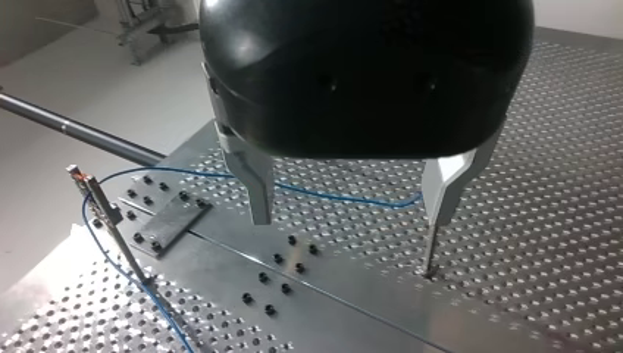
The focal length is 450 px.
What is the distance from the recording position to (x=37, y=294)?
508 mm

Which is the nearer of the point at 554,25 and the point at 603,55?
the point at 603,55

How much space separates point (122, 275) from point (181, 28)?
2107 millimetres

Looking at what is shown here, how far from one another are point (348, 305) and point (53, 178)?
169.7 centimetres

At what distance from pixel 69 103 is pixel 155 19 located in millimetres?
601

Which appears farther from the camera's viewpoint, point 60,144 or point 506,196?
point 60,144

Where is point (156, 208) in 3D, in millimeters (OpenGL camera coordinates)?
(-210, -29, -593)

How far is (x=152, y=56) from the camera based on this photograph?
2370mm

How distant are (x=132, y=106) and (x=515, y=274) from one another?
6.343ft

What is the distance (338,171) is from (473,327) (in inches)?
10.60

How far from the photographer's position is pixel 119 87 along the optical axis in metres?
2.170

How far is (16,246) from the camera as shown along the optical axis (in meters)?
1.539

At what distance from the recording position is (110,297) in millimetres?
499

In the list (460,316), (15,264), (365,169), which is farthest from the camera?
(15,264)

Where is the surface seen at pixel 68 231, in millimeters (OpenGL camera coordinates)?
(-876, -160, -1591)

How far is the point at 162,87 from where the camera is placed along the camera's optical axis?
214.2 centimetres

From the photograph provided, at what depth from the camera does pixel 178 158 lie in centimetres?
66.7

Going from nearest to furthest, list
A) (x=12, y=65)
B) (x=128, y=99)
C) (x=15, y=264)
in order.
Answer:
1. (x=15, y=264)
2. (x=128, y=99)
3. (x=12, y=65)

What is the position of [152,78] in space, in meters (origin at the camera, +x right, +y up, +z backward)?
(-0.804, 0.530, -2.207)

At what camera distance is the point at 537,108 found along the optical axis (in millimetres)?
693

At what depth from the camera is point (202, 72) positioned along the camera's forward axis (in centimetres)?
221.8

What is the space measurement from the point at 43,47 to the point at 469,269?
2.846 meters
